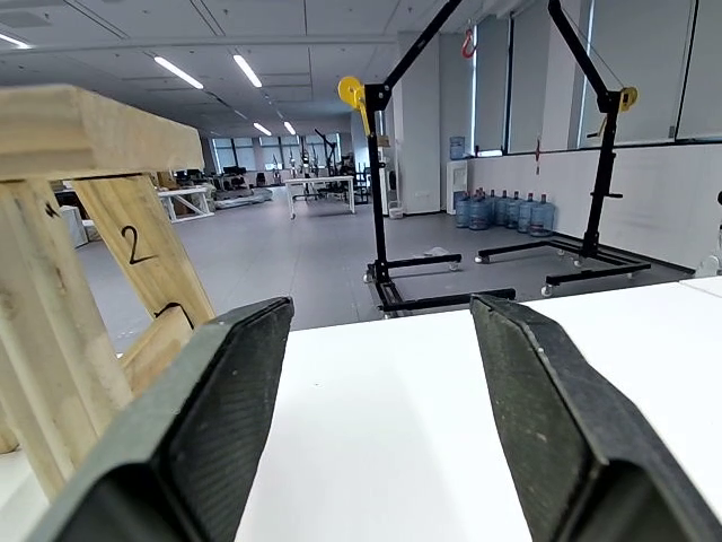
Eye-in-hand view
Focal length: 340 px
Depth to the numbered leg at pixel (137, 254), please. In centimetres, please. 23.1
Next, the distance between point (410, 334) and the numbered leg at pixel (137, 254). In centimetres, please. 28.8
quick q: point (454, 457) under 10 cm from the cam? no
